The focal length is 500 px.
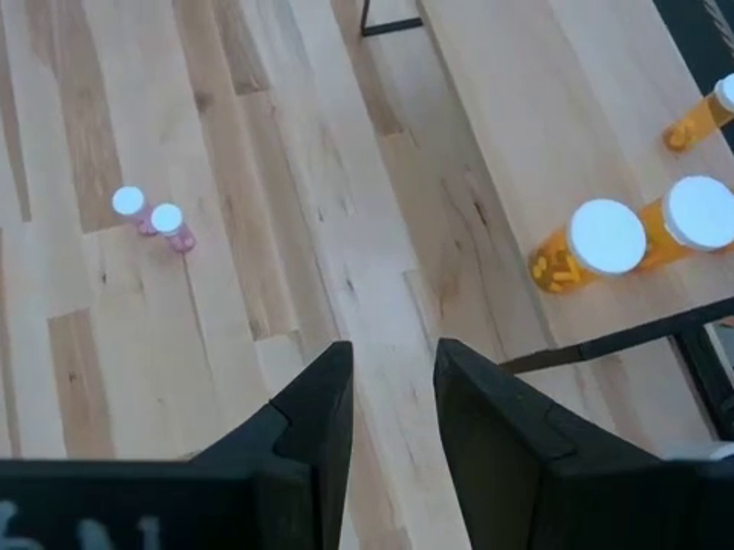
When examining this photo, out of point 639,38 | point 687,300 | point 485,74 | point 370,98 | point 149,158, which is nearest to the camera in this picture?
point 687,300

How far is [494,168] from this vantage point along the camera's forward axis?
36.7 cm

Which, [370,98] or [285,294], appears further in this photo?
[370,98]

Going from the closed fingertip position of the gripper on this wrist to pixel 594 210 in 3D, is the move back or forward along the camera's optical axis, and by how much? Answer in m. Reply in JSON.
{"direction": "forward", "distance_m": 0.182}

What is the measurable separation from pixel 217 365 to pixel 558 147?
340 mm

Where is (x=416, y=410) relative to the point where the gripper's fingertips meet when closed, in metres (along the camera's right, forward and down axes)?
(0.039, 0.348, 0.105)

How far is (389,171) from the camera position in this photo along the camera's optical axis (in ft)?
1.71

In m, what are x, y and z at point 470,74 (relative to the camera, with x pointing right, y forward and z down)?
(0.080, 0.388, -0.156)

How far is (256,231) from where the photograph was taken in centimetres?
48.7

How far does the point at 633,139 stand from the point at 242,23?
1.385 ft

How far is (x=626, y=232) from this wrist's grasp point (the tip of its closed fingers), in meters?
0.23

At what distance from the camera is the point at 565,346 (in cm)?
33.4

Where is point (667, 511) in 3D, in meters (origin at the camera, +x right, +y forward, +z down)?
(0.024, 0.040, 0.019)

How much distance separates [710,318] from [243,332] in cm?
36.1

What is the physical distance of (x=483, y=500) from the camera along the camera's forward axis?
0.08m

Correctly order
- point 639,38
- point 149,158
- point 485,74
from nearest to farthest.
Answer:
1. point 485,74
2. point 639,38
3. point 149,158

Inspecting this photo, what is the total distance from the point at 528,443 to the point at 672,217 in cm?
28.5

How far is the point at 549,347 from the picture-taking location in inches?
13.54

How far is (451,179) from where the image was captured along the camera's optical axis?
1.729 feet

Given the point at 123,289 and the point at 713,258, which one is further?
the point at 123,289

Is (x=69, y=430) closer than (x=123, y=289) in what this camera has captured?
Yes

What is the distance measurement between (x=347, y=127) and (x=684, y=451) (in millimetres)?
449

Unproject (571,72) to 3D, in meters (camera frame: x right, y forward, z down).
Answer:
(0.162, 0.399, -0.161)

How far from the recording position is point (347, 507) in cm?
42.7

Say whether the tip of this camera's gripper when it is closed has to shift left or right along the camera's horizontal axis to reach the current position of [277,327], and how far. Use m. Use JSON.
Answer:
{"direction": "left", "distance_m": 0.091}

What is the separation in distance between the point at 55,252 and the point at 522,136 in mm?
429

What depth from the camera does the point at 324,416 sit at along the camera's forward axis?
0.229 feet
